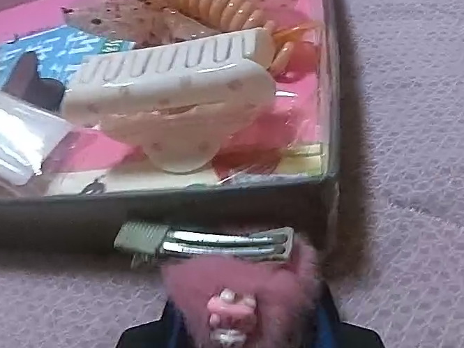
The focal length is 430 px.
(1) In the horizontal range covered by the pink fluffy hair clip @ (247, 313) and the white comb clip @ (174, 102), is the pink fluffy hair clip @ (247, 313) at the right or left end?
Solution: right
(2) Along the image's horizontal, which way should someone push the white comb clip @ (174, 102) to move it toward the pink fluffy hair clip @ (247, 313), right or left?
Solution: right
